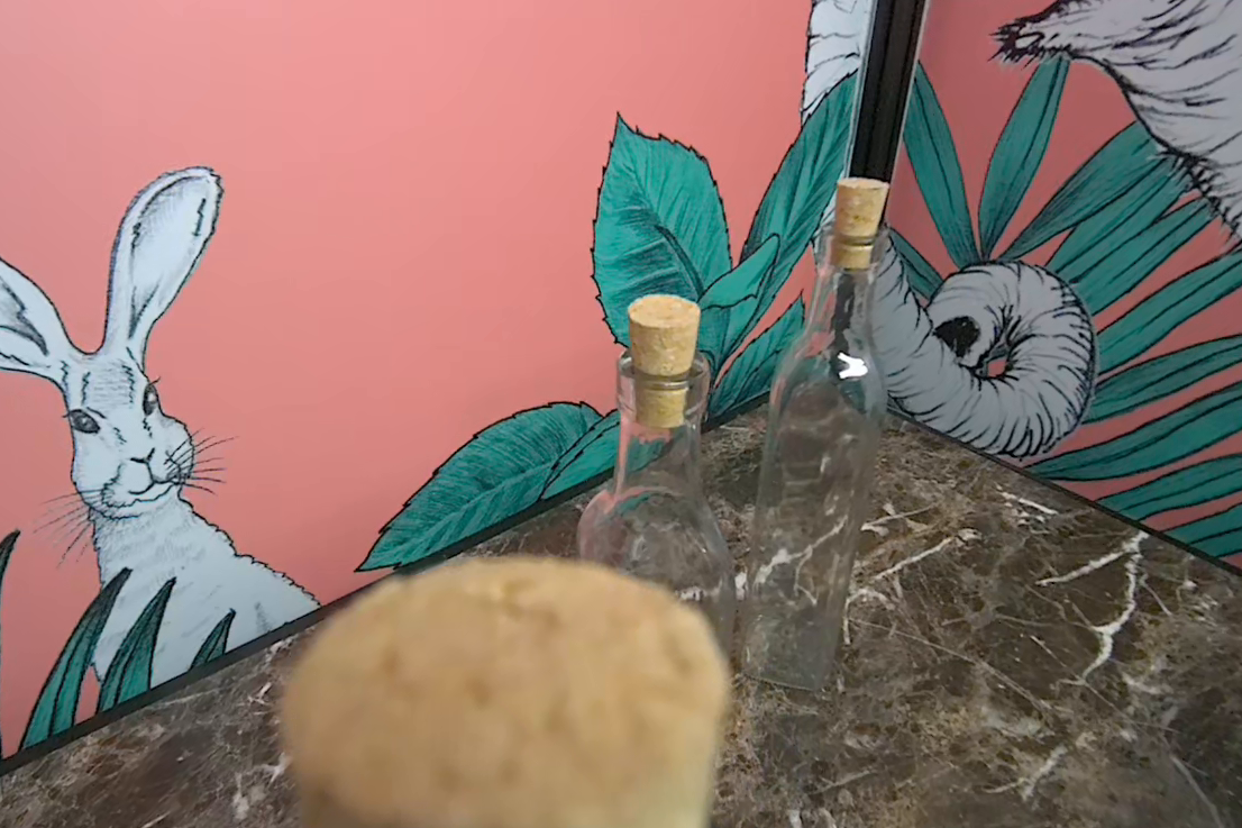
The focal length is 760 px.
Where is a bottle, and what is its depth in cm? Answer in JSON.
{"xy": [820, 424], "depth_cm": 37.1}
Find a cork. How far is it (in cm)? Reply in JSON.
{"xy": [663, 316], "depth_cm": 23.2}
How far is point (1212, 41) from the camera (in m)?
0.52
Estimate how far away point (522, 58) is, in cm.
50.2
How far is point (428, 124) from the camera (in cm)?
47.9
